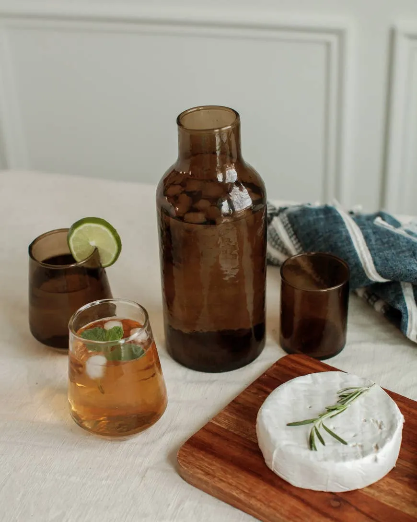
How far does the camera sit from the rosemary sprig?
Answer:
0.832 m.
Tell me the distance from the viewpoint to the lime slice.
Answer:
0.951 m.
how far away is the rosemary sprig located at [330, 414] from the short brown glass tumbler located at [60, 287]
Answer:
0.277 m.
Give the depth of the brie cheese wheel relative to the camera.
Answer:
0.828 m.
Where along the depth axis is the short brown glass tumbler located at [60, 287], counting from the camera?
Answer:
0.947 m.
i need the depth for pixel [246, 348]
Answer:
0.953 m.
Pixel [346, 237] is how far from the camera?
Answer:
1.029 m.
How far does the camera sit from the amber glass carafe?
Answer:
0.894 m.
